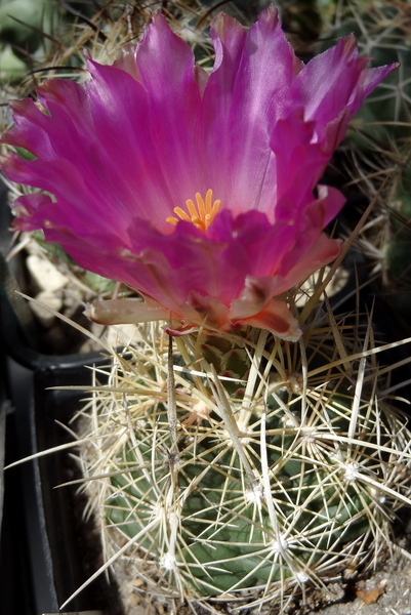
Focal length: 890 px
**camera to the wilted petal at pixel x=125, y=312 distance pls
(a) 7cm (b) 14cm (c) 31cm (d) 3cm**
(b)

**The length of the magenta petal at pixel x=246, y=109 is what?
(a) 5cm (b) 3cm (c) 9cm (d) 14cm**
(b)

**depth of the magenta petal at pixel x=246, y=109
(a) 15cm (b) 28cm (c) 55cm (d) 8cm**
(a)

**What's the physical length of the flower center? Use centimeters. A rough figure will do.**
1cm

